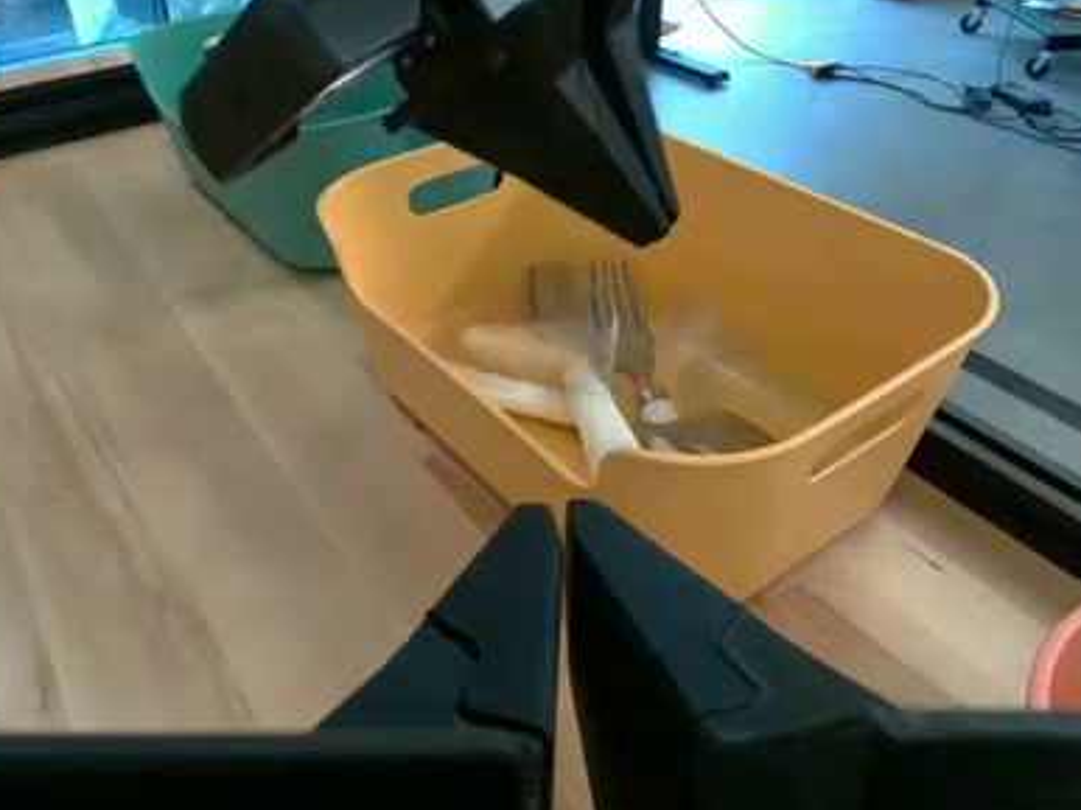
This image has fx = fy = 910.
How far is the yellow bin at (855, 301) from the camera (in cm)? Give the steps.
Actual span ≈ 21.2 cm
Edge pixels: (324, 202), (909, 450)
Apparent span = √((909 − 324)² + (450 − 202)²) = 635 px
Distance = focal length × actual span / apparent span = 910 × 21.2 / 635 = 30.4 cm
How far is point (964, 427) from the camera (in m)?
0.303
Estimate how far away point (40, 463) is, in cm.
33.7
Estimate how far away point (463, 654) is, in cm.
6.7
